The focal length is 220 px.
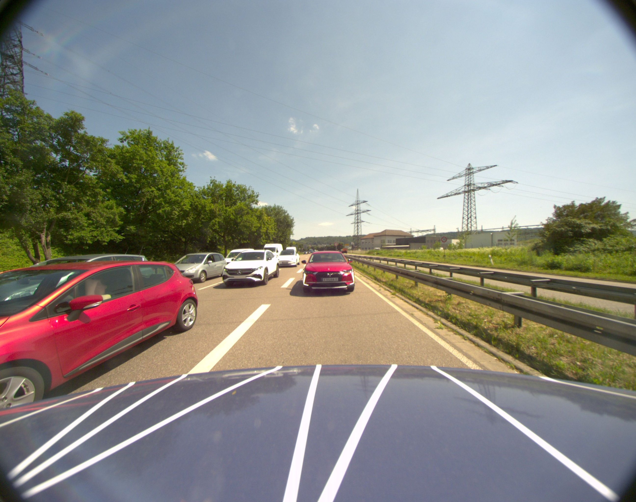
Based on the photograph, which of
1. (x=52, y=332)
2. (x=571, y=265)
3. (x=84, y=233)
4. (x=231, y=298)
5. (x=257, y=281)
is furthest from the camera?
(x=84, y=233)

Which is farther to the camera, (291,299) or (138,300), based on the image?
(291,299)

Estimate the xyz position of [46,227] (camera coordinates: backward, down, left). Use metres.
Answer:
(-9.66, -1.12, 11.80)

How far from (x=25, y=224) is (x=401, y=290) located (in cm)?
1453

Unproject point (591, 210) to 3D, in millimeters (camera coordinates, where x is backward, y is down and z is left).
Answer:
(-24020, -4655, -29270)

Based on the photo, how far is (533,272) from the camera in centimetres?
1636

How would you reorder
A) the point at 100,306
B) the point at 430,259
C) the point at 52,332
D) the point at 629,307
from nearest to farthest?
1. the point at 52,332
2. the point at 100,306
3. the point at 629,307
4. the point at 430,259

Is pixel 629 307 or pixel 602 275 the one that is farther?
pixel 602 275

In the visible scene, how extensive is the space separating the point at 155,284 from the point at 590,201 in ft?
130

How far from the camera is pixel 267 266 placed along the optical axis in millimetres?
10657

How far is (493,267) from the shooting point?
20169 millimetres

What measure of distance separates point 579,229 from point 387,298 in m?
27.0

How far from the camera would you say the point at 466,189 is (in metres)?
58.6

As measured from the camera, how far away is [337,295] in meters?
8.00

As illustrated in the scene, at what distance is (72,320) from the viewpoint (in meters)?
2.34

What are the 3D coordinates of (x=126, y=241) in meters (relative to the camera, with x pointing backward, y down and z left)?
(-23.35, -1.26, 20.12)

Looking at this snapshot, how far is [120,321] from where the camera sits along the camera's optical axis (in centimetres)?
300

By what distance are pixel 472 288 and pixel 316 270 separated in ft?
20.6

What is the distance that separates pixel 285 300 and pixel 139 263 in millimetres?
5422

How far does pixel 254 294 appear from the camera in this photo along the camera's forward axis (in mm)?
8643

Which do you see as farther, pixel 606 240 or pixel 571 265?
pixel 606 240

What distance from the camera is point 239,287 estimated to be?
10.6 m

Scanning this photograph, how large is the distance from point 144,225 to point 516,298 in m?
30.5
